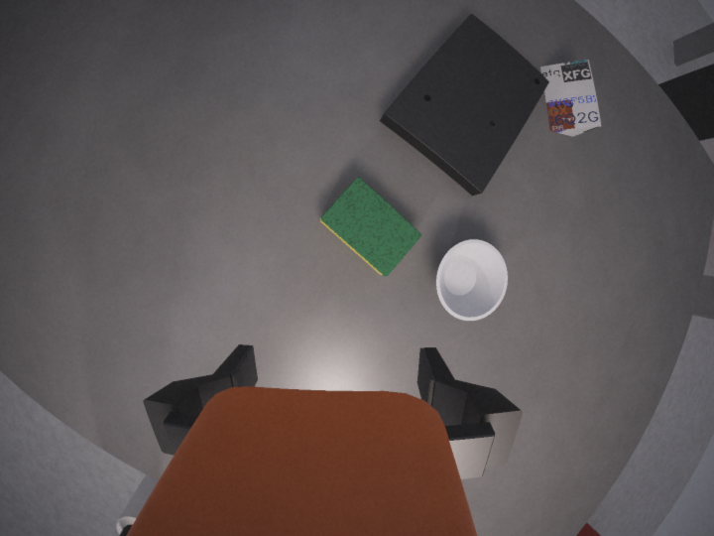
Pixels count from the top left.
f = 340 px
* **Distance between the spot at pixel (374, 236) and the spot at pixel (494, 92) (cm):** 23cm
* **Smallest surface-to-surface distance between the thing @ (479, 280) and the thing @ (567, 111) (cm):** 20cm
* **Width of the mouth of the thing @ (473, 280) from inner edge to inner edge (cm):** 8cm
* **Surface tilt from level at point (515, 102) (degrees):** 0°
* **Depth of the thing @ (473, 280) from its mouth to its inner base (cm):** 3cm
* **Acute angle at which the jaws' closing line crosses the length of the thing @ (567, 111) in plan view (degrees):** 90°
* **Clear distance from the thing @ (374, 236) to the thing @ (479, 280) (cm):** 3cm
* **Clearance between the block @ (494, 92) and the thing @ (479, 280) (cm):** 5cm
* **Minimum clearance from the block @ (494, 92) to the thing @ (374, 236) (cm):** 7cm
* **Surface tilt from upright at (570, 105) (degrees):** 37°
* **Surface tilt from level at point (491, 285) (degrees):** 60°
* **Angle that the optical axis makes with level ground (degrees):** 81°
